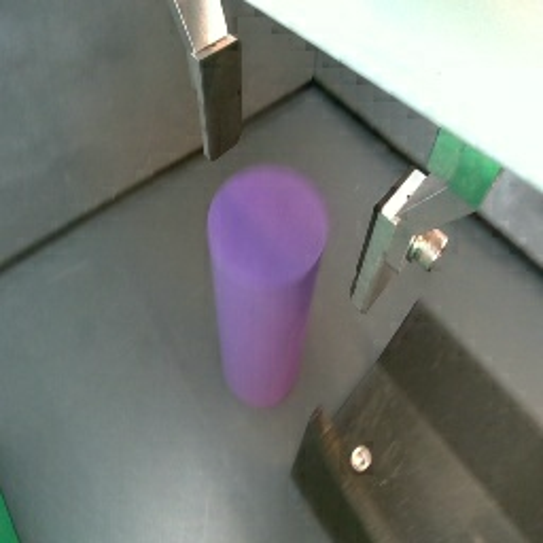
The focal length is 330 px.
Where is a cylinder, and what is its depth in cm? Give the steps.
Position in the image: (266, 225)
Edges: (215, 286), (312, 286)
Span in the image = 312 - 215 = 97 px
Actual span ≈ 4.1 cm
Distance = focal length · actual span / span in the image = 330 · 4.1 / 97 = 13.9 cm
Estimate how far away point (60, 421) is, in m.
0.197
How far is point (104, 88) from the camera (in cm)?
26.0
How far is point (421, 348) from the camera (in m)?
0.200
